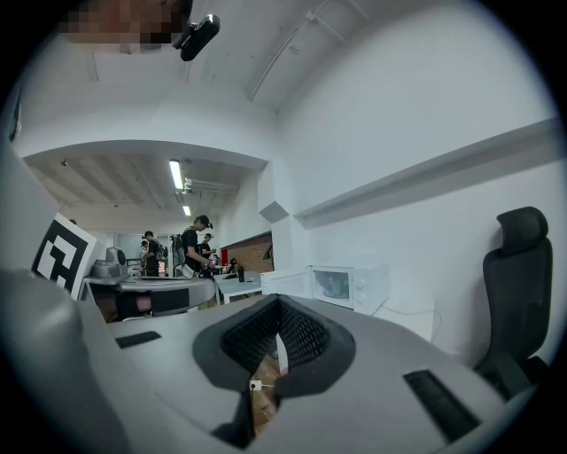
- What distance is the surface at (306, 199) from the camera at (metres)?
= 1.17
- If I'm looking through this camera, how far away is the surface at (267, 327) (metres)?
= 0.09
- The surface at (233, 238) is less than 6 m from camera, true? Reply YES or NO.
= YES
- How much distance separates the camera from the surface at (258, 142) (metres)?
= 1.40
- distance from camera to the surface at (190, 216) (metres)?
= 5.04
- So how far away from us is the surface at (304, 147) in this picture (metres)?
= 1.18
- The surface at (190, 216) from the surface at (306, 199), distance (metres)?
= 5.67
